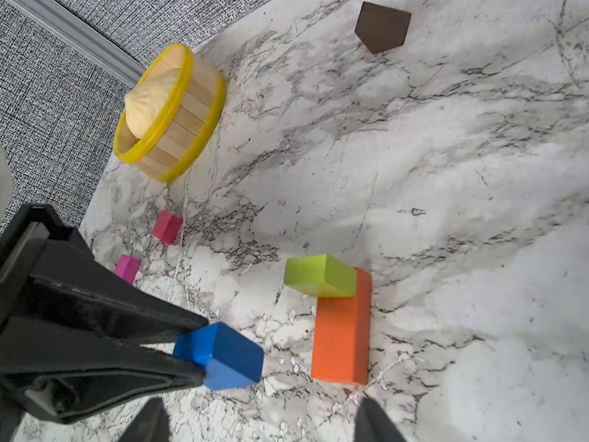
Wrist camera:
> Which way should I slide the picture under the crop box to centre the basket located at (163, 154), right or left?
right
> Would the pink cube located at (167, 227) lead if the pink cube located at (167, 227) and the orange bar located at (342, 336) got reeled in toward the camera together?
no
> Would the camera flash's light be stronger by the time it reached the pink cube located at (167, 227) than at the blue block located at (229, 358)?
no
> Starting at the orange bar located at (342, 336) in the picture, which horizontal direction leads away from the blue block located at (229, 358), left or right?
right
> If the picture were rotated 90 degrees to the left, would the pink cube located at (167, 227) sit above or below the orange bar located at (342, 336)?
below
